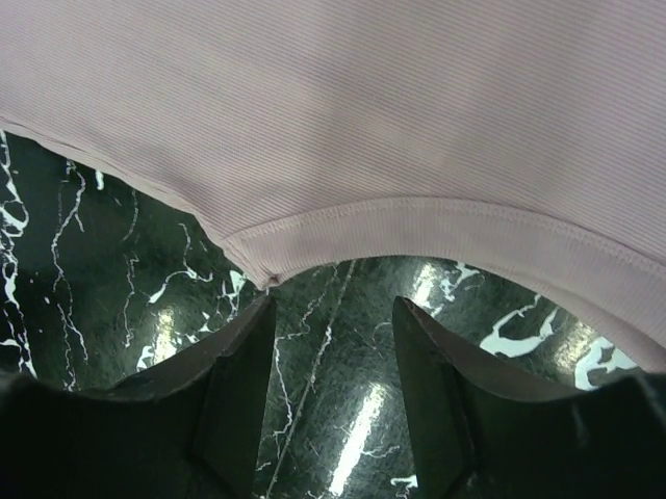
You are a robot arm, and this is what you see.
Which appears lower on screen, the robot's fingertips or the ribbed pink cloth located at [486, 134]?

The robot's fingertips.

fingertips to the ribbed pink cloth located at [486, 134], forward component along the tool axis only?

Approx. 2.0 in.

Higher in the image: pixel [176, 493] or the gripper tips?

The gripper tips.

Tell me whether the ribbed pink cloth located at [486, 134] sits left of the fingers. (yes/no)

No.

